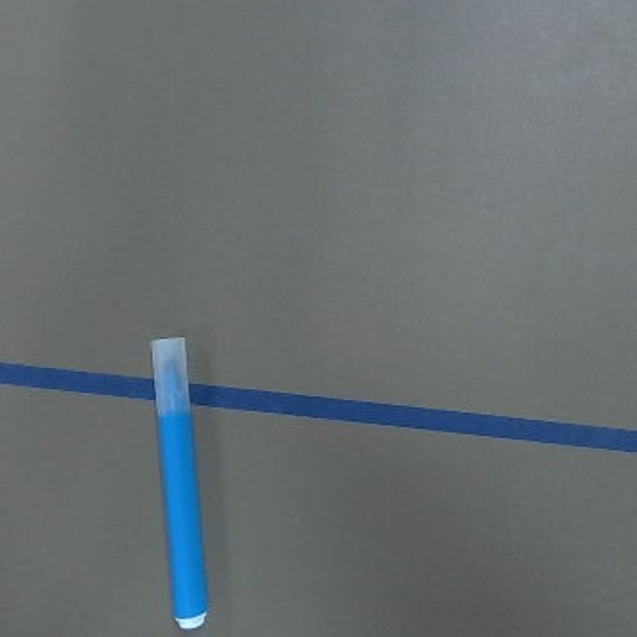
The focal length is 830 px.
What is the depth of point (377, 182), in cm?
39.1
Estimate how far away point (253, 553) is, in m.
0.389
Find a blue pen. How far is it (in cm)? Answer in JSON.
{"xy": [171, 384], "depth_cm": 38.0}
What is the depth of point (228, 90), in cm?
39.6
